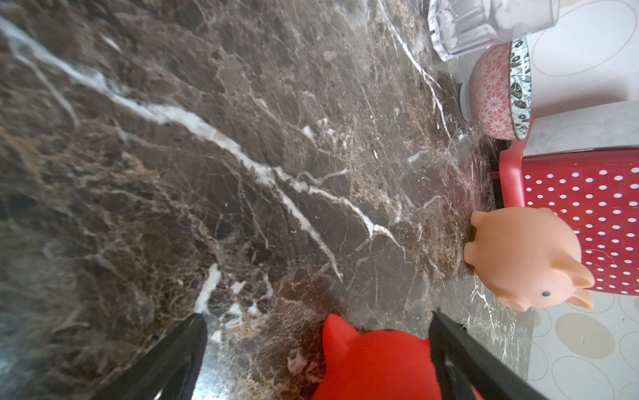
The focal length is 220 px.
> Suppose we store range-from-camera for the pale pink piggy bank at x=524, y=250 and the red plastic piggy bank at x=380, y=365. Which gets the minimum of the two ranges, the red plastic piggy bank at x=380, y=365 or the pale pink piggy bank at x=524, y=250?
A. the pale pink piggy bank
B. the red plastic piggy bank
B
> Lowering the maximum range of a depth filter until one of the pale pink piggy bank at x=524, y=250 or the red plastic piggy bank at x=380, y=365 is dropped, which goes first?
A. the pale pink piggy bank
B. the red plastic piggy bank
A
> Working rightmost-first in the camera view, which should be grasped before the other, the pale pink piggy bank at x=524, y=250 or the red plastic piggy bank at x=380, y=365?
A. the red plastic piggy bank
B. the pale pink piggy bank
B
